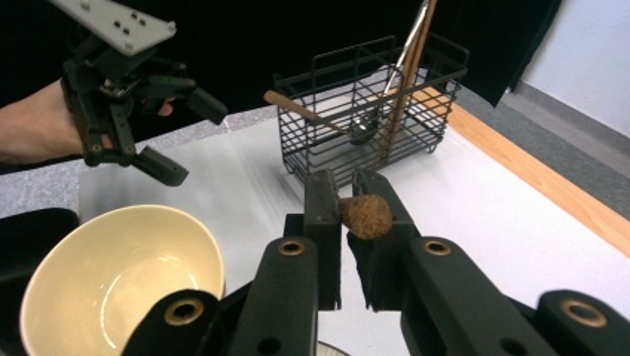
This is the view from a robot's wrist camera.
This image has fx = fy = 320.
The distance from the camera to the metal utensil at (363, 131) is 41 cm.
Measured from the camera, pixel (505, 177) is 42 cm away.
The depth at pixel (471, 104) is 168 cm.
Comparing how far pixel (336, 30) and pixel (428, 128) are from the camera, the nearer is pixel (428, 128).
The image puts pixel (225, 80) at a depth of 123 cm.
